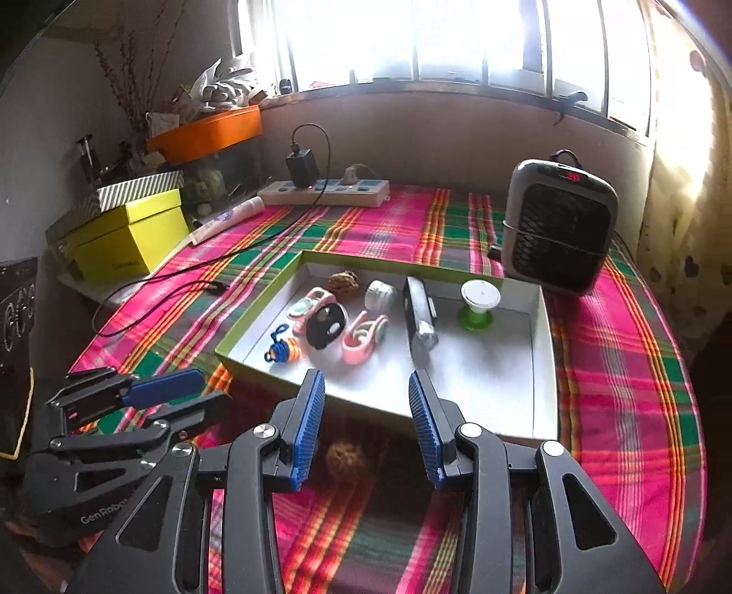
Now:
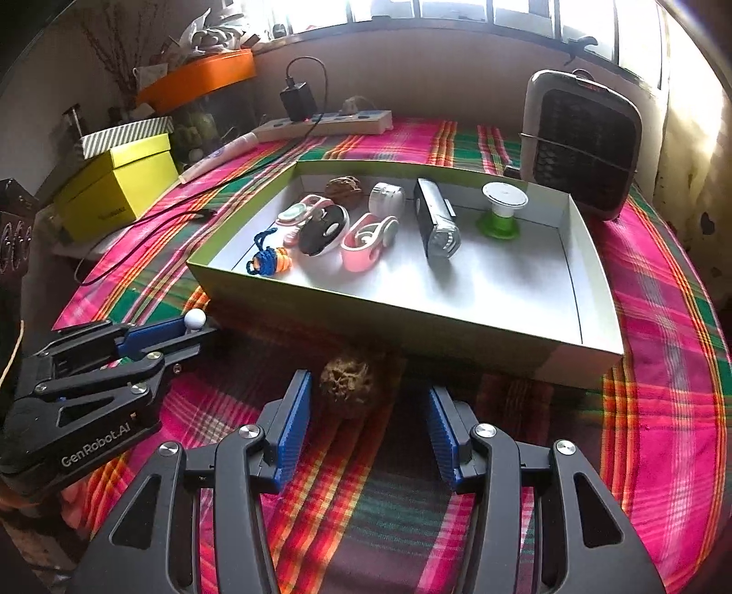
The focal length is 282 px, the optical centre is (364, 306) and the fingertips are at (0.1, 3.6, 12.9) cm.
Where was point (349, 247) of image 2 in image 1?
[347, 346]
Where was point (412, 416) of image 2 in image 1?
[394, 479]
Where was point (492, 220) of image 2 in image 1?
[469, 315]
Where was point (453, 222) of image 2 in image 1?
[432, 326]
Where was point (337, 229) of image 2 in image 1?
[338, 330]
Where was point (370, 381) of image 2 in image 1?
[362, 456]
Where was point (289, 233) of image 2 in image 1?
[297, 323]
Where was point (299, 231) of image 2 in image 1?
[306, 322]
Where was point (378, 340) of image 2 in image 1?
[369, 426]
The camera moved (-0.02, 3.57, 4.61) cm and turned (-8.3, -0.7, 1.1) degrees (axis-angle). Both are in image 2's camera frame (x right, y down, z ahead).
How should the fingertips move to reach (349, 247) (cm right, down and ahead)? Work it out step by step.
In image 1: (347, 346)
Lens distortion: small
Corrected for the turn = (347, 346) rotated by (8.3, 0.7, -1.1) degrees = (351, 305)
Parallax in y = 305 - 247 = 58 px
Pixels from centre = 305 - 306 = -1 px
Depth = (focal length * move down - pixels from centre * move ahead) / parallax = (282 * 3.57 - (-1) * 4.61) / 58 = (1006.74 - (-4.61)) / 58 = 1011.35 / 58 = 17.4 cm
Right of the camera = (x - centre x) * depth / focal length = (349 - 364) * 17.4 / 282 = -0.9 cm
Down from the camera = (y - centre y) * depth / focal length = (247 - 306) * 17.4 / 282 = -3.6 cm
Offset = (right, down, depth) - fingertips = (-0.9, -3.6, 17.4) - (0.1, 3.6, 12.9) = (-1.0, -7.2, 4.5) cm
Between the fingers? no
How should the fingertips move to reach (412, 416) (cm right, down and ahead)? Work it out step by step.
In image 1: (394, 479)
Lens distortion: too large to triangulate
Depth ≈ 11.8 cm
Right of the camera ≈ 2.2 cm
Down from the camera ≈ 4.9 cm
Offset = (right, down, depth) - fingertips = (2.2, 4.9, 11.8) - (0.1, 3.6, 12.9) = (2.1, 1.3, -1.1) cm
Between the fingers? maybe
